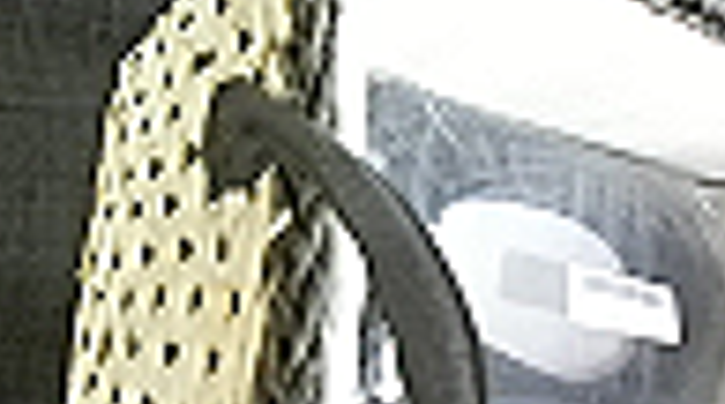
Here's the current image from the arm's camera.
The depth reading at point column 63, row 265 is 60.3 centimeters.
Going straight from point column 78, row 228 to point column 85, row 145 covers 7.9 centimeters.
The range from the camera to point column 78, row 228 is 61.0 centimeters.
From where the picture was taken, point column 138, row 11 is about 65.6 centimeters away.
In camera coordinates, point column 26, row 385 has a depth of 58.0 centimeters.
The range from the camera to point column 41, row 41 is 59.6 centimeters.
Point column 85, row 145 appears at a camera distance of 61.8 centimeters.
